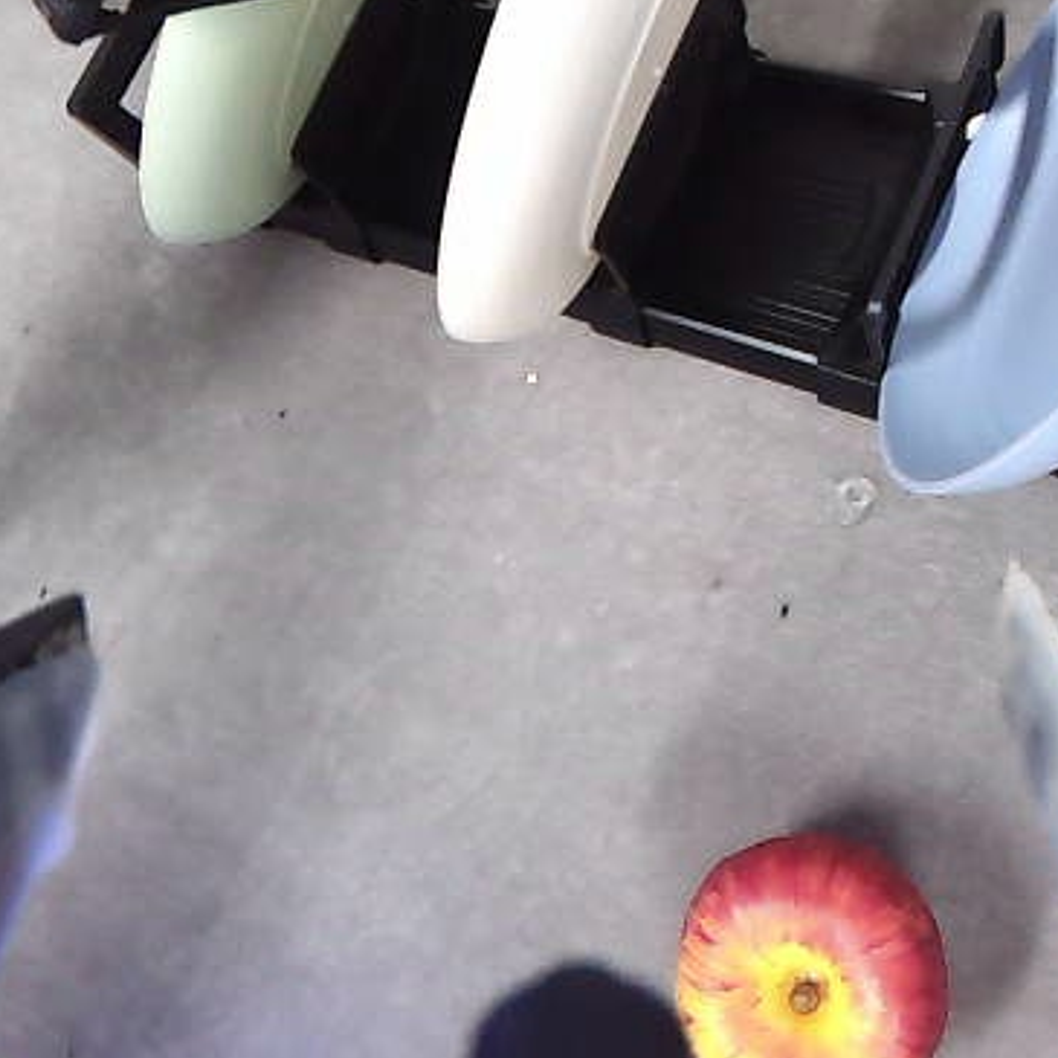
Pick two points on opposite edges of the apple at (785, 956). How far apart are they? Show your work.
Physical size ≈ 6.5 cm
Endpoints: (682, 956), (943, 956)
Apparent size = 943 - 682 = 261 px
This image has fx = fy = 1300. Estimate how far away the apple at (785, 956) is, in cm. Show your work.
Distance from the camera = focal length · physical size / apparent size = 1300 · 6.5 / 261 = 32.4 cm
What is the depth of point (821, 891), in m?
0.33
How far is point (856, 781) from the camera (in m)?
0.40
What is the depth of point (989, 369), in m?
0.38
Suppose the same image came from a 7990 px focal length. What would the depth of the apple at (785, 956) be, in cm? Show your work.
Distance from the camera = focal length · physical size / apparent size = 7990 · 6.5 / 261 = 199.0 cm
